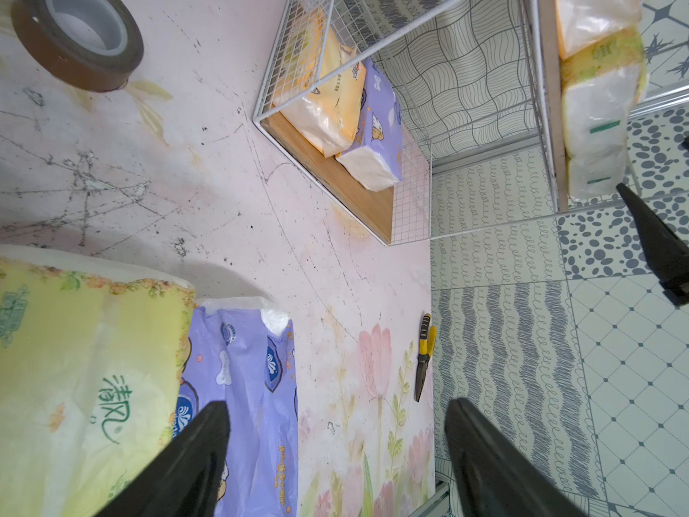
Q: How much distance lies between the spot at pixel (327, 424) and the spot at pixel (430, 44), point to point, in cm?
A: 62
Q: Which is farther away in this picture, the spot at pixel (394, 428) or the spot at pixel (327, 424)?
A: spot at pixel (394, 428)
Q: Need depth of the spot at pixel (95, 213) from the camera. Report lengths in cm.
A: 18
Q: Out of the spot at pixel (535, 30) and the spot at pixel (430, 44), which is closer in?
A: spot at pixel (535, 30)
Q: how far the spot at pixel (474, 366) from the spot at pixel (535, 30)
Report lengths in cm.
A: 62
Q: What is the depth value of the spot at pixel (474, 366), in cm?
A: 66
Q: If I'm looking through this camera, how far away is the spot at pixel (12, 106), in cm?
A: 15
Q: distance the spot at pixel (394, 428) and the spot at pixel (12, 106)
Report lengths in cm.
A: 52
